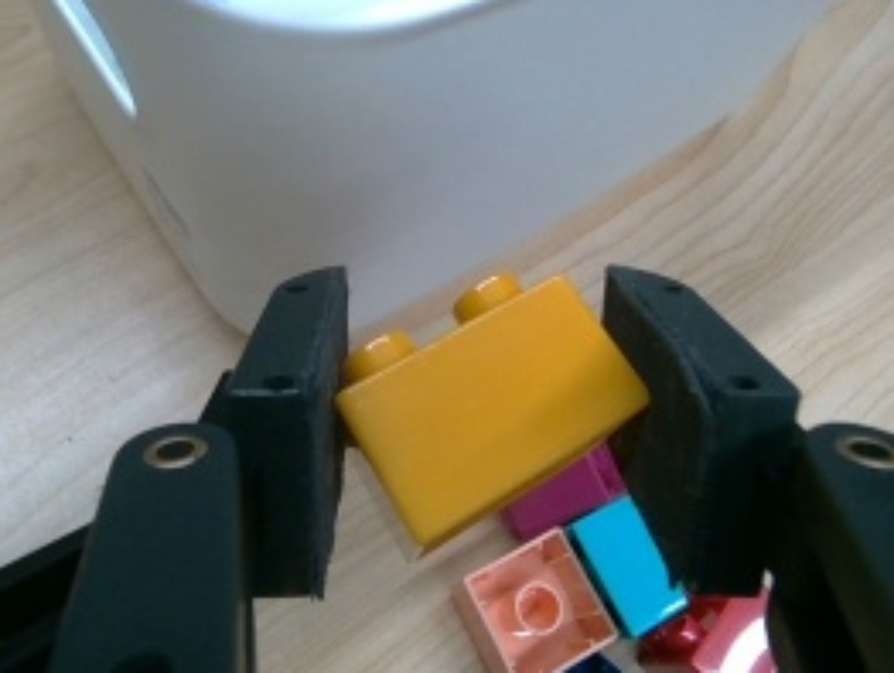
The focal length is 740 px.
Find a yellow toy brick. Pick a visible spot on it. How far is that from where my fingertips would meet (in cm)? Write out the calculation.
Where the fingertips would meet: at (466, 337), depth ≈ 11.4 cm
Yellow toy brick: at (493, 404), depth ≈ 8.9 cm
Forward = object depth − fingertip depth = 8.9 − 11.4 = -2.5 cm
Right of the fingertips ≈ 0.1 cm
Down from the fingertips ≈ 0.7 cm
Total distance = √(forward² + right² + down²) = √((-2.5)² + 0.1² + 0.7²) = 2.6 cm
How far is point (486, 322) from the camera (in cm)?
9.3
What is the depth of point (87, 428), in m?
0.22
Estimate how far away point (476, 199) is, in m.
0.20
